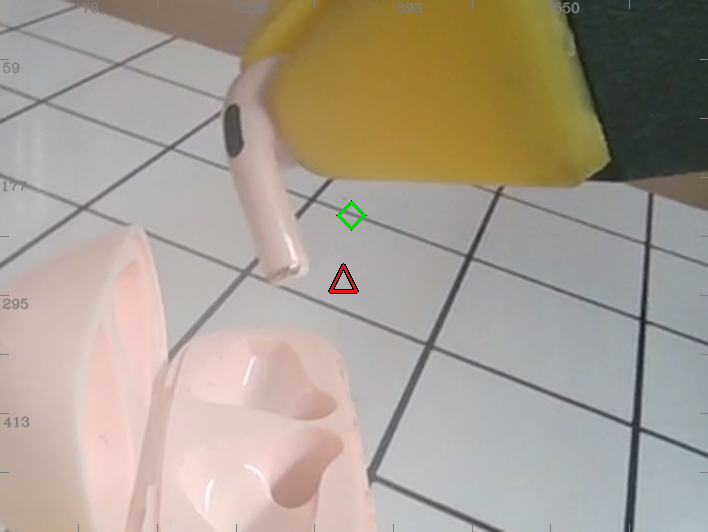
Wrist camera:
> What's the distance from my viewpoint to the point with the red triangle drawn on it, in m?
0.449
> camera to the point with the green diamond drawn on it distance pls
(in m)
0.508
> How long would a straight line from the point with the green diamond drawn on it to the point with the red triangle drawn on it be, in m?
0.070
